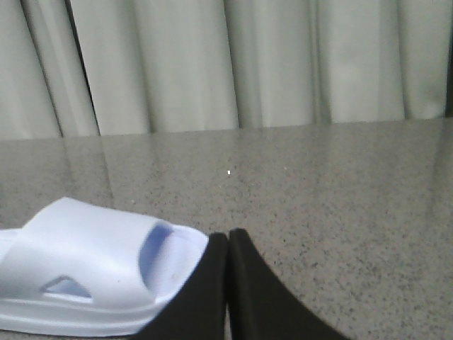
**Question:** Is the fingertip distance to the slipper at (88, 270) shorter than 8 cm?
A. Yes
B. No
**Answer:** B

